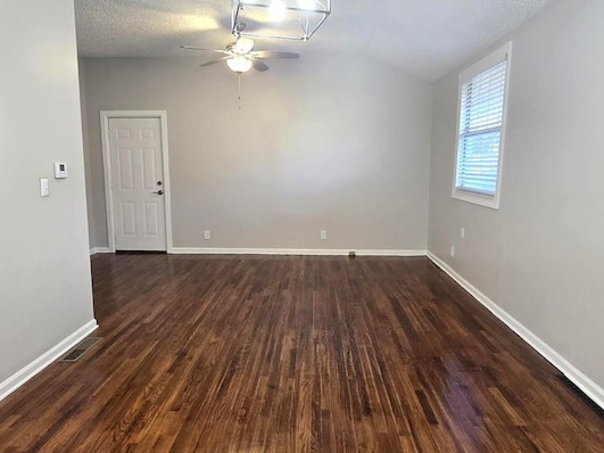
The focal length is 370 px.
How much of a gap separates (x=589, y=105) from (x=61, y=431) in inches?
133

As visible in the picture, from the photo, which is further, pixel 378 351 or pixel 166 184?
pixel 166 184

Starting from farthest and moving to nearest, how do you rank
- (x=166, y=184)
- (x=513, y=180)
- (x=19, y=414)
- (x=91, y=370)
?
(x=166, y=184) → (x=513, y=180) → (x=91, y=370) → (x=19, y=414)

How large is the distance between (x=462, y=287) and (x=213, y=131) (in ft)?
12.5

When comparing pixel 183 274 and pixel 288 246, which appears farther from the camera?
pixel 288 246

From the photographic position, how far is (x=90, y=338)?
2864 millimetres

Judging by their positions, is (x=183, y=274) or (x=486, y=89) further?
(x=183, y=274)

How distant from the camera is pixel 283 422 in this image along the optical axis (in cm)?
192

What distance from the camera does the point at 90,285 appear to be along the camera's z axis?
301 cm

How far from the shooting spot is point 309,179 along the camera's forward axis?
5.35m

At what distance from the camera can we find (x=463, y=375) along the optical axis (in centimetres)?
236

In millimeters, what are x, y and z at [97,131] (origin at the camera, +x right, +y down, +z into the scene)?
(-2949, -1372, 5366)

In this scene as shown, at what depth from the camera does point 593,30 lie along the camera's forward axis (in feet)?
7.12

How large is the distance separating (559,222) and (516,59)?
1430 mm

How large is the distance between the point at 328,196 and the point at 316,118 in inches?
43.3

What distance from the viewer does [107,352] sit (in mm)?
2654

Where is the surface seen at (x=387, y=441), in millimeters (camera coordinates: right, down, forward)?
(403, 1012, 1796)

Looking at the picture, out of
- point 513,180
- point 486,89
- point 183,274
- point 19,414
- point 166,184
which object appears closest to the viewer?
point 19,414

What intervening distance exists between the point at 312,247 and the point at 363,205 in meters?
0.96

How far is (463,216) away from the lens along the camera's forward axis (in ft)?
13.6

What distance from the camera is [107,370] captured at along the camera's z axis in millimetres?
2420

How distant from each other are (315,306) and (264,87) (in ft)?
10.6

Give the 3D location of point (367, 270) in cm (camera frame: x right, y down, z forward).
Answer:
(83, 55, 473)
